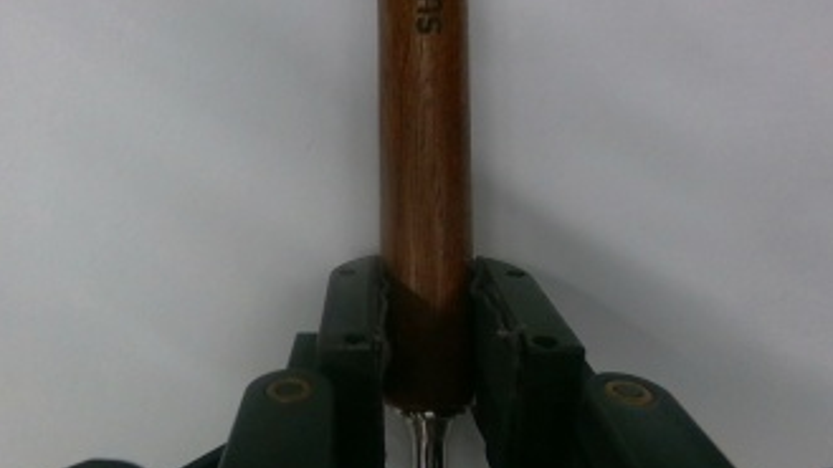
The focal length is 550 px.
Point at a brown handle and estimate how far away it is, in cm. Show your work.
Location: (426, 236)
Opposite edges: (383, 194), (467, 194)
Apparent size = 467 - 383 = 84 px
Real size ≈ 1.4 cm
Distance = focal length * real size / apparent size = 550 * 1.4 / 84 = 9.2 cm
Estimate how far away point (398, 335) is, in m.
0.091
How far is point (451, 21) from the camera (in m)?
0.089
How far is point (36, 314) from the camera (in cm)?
11.0
